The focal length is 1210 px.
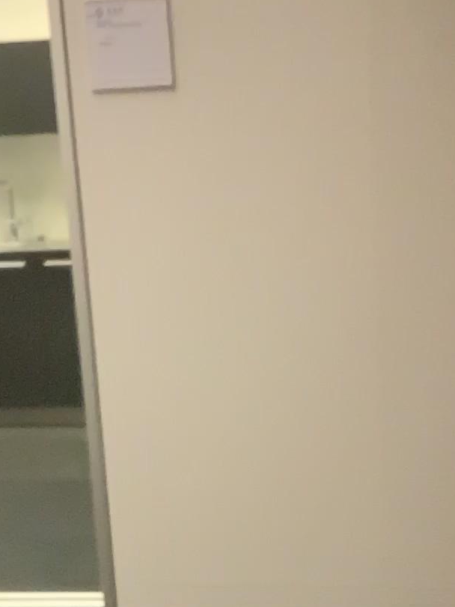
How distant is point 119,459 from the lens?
3242mm

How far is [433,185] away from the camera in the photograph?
3.02 m

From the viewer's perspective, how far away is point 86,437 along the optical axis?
3260 mm

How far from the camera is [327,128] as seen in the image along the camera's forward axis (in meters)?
3.04

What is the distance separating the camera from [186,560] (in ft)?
10.7

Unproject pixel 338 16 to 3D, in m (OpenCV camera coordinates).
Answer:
(0.27, -0.69, 3.00)

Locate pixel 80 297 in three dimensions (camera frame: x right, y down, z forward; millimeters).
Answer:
(-383, -15, 3176)

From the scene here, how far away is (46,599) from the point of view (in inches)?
134

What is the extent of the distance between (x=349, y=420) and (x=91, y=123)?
3.31 feet

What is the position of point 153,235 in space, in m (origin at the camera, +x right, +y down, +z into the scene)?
(-0.19, -0.17, 3.15)

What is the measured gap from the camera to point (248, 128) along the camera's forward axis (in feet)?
10.1

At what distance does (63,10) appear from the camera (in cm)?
310

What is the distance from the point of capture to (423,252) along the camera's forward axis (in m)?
3.05
